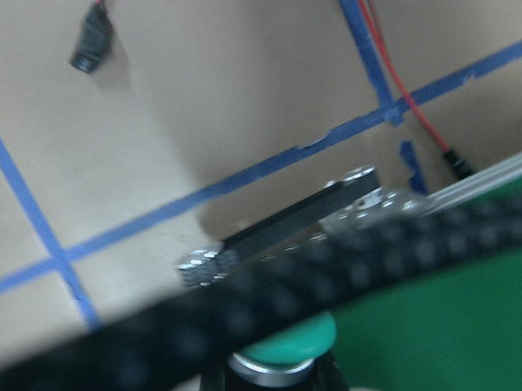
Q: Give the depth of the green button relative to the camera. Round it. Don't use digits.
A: thirteen centimetres
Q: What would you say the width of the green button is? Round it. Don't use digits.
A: one centimetre
